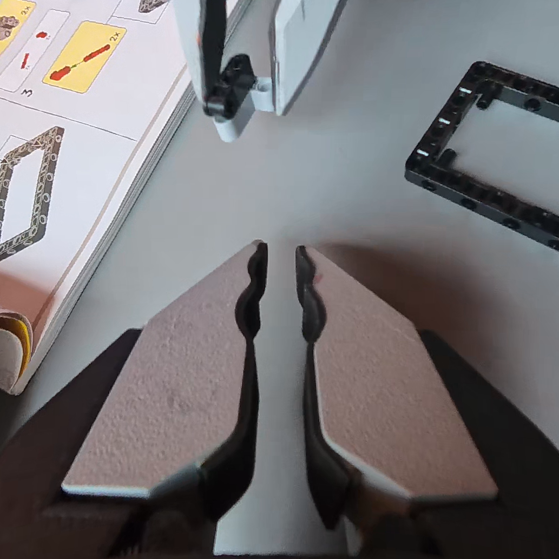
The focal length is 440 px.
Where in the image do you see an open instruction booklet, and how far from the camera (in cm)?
(17, 84), 22.9 cm

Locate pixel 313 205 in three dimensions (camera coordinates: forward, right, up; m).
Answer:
(0.177, 0.014, 0.030)

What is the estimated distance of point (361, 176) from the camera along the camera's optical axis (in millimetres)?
177

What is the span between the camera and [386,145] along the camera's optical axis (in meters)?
0.179

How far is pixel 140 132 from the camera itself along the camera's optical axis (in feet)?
0.659

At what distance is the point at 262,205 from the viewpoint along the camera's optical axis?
0.598 feet

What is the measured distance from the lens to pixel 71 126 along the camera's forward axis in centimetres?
21.1

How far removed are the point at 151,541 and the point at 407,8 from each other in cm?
22.3

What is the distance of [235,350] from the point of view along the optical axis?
89mm

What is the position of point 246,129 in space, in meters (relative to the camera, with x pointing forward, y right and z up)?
(0.196, -0.015, 0.067)

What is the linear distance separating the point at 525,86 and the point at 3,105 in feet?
0.793

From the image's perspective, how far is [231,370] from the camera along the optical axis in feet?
0.278

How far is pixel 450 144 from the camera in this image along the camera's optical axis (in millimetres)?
173
